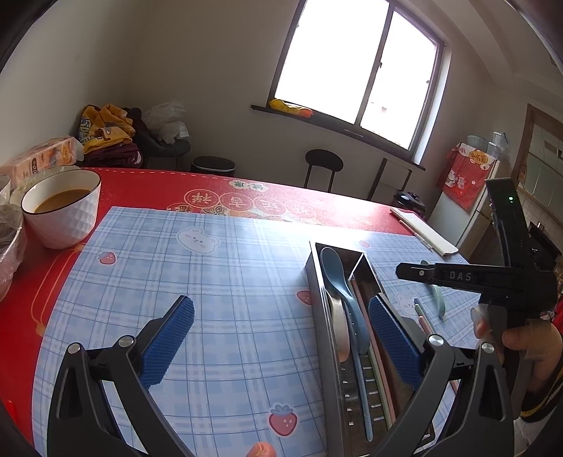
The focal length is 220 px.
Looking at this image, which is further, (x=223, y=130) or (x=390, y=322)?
(x=223, y=130)

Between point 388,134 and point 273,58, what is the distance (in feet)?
3.700

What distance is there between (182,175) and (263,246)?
0.314m

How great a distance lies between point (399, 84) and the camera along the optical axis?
1271 mm

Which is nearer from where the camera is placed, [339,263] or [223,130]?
[339,263]

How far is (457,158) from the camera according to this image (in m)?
1.412

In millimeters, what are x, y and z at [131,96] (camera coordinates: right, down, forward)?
(-812, -751, 794)

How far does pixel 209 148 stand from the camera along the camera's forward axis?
1116 mm

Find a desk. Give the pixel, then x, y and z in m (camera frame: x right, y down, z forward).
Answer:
(148, 190), at (-0.275, -0.091, 0.387)

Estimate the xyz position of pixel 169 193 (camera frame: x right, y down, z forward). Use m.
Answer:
(-0.226, -0.082, 0.397)

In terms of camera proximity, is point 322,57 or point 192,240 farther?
point 322,57

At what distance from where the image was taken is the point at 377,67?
3.736 feet

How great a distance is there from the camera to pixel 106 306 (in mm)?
165

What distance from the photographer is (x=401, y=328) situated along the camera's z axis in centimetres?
7.7

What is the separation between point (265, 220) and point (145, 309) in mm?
270

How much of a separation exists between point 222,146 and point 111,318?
3.759 feet

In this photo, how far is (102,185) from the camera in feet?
1.153

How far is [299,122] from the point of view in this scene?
1.170 meters
